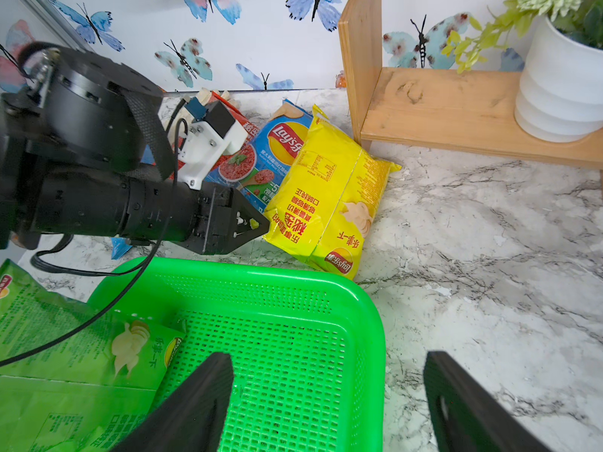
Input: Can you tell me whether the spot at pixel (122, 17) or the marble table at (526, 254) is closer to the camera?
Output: the marble table at (526, 254)
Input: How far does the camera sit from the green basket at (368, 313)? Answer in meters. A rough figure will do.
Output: 0.25 meters
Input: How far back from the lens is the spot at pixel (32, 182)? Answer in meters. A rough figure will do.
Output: 0.16 meters
